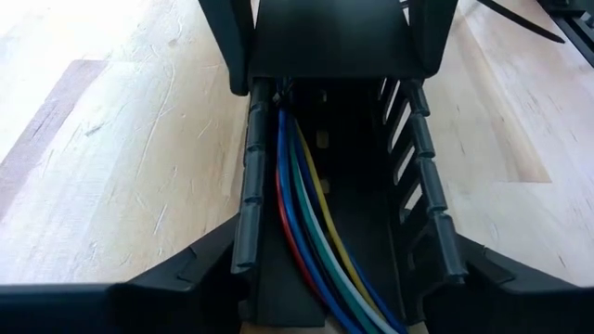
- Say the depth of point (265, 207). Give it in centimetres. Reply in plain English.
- The z-distance from the camera to point (265, 207) is 10.9cm.
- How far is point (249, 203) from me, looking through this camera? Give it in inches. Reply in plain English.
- Point (249, 203) has a depth from the camera of 2.8in.
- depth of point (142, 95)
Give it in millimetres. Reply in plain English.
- Point (142, 95) is at a depth of 149mm.
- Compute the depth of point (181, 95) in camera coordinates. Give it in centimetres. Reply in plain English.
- Point (181, 95) has a depth from the camera of 15.0cm.
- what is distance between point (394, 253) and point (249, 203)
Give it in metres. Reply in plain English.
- In the real scene, point (394, 253) and point (249, 203) are separated by 0.056m, point to point.
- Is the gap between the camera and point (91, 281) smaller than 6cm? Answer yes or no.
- no
